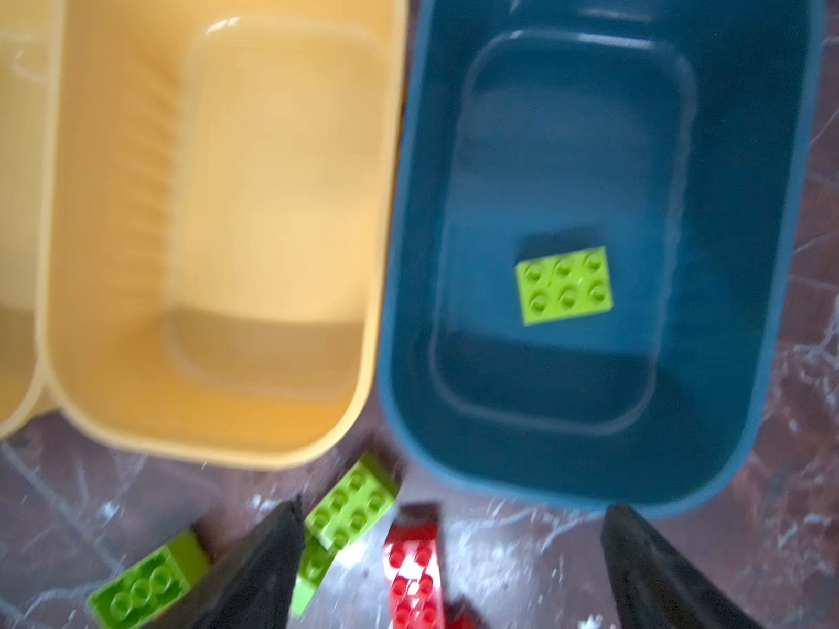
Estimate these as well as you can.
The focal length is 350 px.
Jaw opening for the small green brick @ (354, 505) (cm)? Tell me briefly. 3.1 centimetres
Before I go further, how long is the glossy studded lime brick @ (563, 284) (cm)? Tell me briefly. I'd put the glossy studded lime brick @ (563, 284) at 4.9 centimetres.
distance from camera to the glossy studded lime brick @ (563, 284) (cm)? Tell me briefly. Approximately 19.4 centimetres.
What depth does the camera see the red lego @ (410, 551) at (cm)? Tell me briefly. It's roughly 21.3 centimetres from the lens.
